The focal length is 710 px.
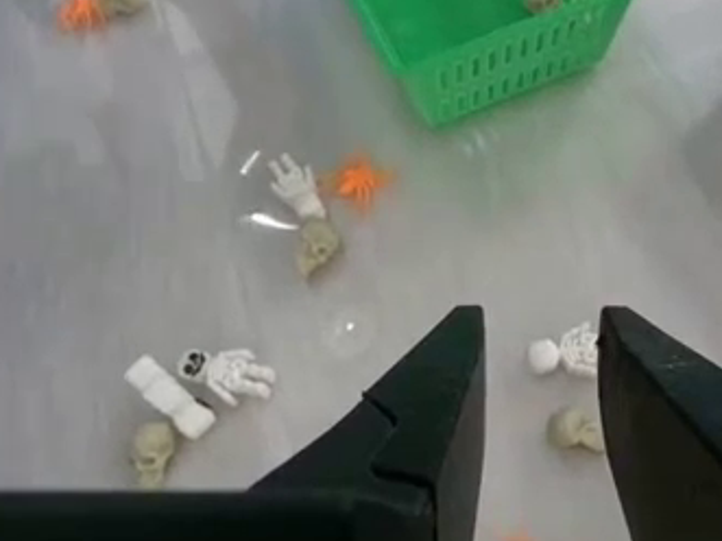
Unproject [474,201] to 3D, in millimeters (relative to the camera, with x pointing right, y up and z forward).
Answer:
(48, 29, 294)

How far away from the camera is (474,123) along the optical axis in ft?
1.019

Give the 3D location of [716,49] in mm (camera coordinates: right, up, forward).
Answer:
(165, 103, 302)

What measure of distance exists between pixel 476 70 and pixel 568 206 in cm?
6.7

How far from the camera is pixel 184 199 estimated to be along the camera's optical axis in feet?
1.065

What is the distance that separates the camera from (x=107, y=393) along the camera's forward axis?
0.957 feet

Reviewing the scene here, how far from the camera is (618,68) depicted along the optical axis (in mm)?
308

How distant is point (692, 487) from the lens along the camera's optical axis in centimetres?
6.9

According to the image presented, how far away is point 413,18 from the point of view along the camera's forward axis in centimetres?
34.2

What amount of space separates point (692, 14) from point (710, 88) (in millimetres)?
46

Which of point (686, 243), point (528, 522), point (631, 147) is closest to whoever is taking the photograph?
point (528, 522)

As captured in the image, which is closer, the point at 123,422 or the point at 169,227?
the point at 123,422

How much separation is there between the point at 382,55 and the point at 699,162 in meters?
0.139

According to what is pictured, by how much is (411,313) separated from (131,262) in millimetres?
121

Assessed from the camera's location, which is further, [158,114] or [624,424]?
[158,114]

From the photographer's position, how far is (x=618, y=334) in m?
0.090

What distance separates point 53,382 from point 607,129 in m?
0.246

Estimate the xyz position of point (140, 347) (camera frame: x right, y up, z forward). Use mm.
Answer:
(-83, -30, 297)

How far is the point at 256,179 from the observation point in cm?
32.2

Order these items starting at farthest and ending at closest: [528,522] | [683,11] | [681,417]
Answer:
[683,11]
[528,522]
[681,417]

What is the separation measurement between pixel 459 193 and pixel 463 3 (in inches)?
4.30

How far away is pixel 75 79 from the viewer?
37.0 cm

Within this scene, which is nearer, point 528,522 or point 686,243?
point 528,522
